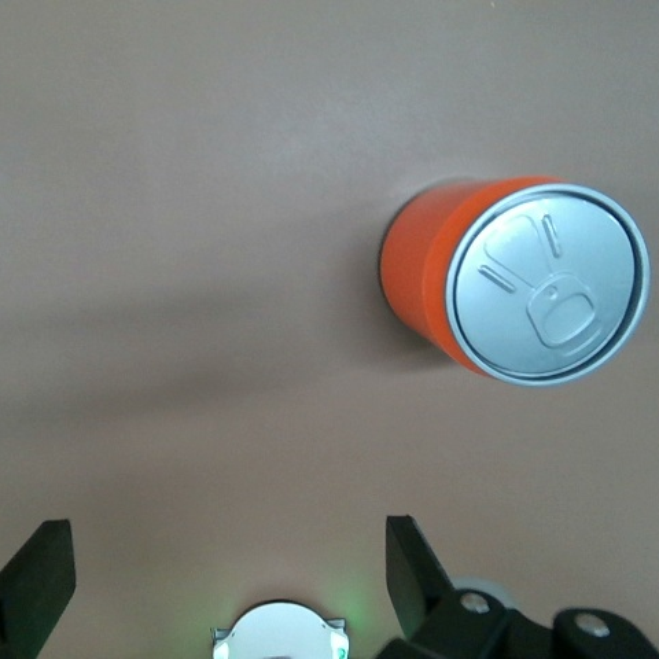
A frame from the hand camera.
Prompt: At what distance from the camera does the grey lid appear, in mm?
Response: 426mm

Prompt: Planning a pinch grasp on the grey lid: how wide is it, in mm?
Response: 164mm

